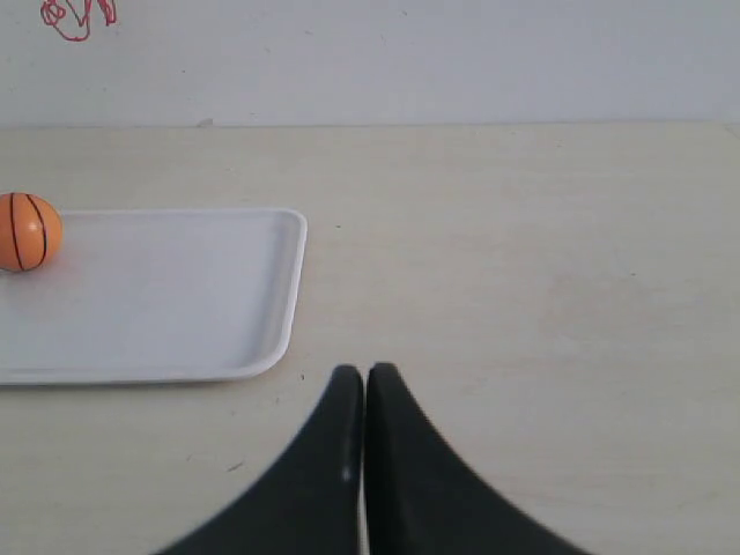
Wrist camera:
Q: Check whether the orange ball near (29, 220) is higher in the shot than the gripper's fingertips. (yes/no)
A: Yes.
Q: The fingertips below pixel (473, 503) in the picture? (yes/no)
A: No.
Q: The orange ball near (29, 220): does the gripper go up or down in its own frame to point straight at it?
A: Down.
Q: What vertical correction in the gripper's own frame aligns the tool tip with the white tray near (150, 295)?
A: Down: 104 mm.
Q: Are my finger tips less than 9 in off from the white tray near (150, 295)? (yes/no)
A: No.
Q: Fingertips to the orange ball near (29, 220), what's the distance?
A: 403 mm.
